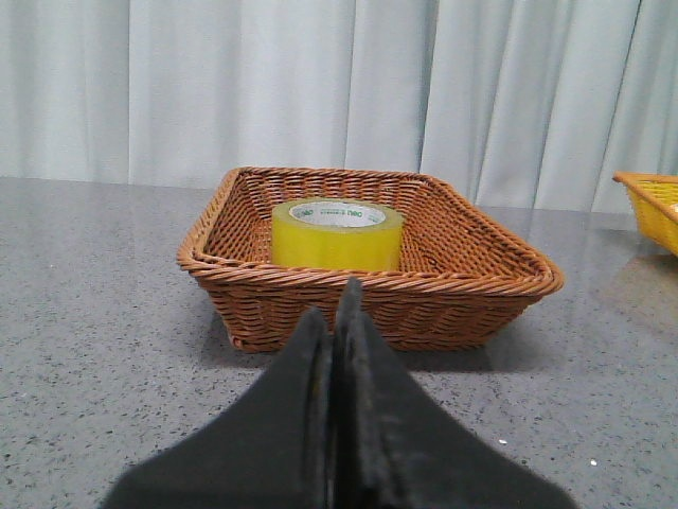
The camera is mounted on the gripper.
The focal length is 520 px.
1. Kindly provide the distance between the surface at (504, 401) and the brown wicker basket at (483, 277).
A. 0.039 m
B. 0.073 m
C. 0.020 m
B
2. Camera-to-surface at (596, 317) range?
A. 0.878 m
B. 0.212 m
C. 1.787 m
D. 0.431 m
D
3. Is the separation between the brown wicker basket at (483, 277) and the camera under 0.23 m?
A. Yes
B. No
B
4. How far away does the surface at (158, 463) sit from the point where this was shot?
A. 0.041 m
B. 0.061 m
B
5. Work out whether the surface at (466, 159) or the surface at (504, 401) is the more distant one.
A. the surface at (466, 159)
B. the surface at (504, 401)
A
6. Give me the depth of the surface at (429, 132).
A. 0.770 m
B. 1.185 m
A
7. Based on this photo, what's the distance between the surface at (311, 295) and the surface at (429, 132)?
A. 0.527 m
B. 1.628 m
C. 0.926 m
A
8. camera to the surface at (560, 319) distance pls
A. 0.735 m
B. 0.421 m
B
